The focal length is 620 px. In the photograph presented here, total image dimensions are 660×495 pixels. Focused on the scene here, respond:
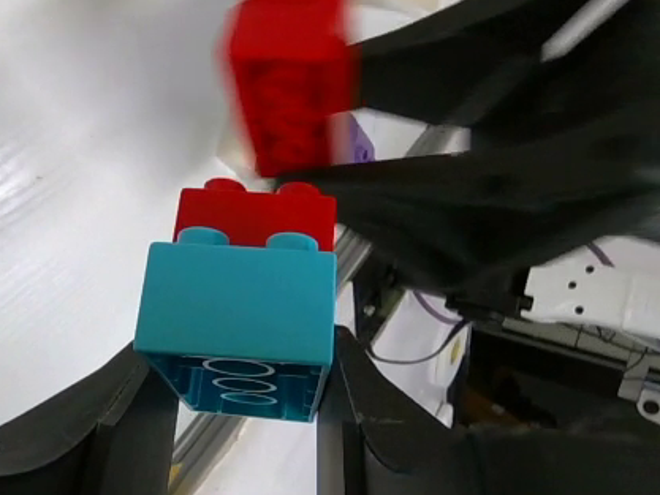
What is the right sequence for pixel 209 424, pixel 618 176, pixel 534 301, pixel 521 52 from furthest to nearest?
1. pixel 534 301
2. pixel 209 424
3. pixel 521 52
4. pixel 618 176

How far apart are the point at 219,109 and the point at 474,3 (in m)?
0.18

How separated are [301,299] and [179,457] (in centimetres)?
33.9

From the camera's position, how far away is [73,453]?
2.74 inches

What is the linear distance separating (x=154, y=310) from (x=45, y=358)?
0.690ft

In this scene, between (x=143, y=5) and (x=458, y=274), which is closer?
(x=458, y=274)

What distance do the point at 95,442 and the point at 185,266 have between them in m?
0.03

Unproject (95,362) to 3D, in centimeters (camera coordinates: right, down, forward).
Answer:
(-12.1, 6.0, 30.8)

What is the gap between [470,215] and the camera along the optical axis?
0.701 feet

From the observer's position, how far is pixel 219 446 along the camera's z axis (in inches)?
16.90

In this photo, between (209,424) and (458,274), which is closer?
(458,274)

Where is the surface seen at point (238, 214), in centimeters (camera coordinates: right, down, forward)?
(-1.8, -0.7, 12.3)

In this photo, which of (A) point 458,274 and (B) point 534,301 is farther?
(B) point 534,301

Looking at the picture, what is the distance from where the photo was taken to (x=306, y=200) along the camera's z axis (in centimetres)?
12.6

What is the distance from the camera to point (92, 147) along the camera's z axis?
27.8 cm

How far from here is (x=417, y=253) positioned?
23.4cm

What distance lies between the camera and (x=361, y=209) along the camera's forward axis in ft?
0.72

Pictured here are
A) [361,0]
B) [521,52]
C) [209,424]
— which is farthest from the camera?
[209,424]

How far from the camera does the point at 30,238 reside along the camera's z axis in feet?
0.84

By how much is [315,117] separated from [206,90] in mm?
168

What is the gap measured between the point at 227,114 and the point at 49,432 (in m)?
0.31

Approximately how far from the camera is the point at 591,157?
6.67 inches

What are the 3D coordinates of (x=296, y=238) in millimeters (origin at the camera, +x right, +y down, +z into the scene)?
(-6, -2, 109)
